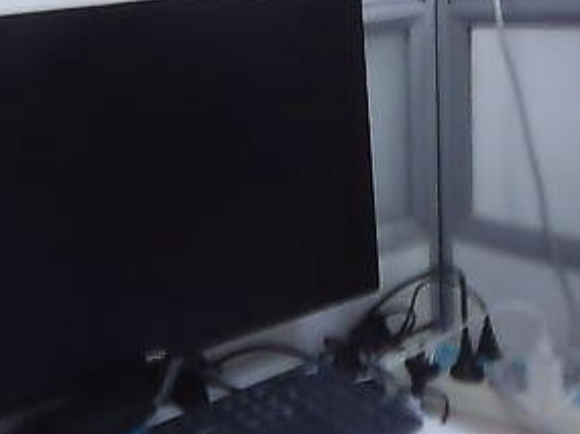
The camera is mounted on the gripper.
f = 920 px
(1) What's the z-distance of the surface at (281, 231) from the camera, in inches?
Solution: 35.0 inches
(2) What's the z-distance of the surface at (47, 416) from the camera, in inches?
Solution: 33.0 inches
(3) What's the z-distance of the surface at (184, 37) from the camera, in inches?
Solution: 30.8 inches
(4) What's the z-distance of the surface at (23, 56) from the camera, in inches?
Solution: 27.4 inches
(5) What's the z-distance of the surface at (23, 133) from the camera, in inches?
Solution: 27.9 inches
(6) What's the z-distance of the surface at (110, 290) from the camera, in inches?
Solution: 30.9 inches
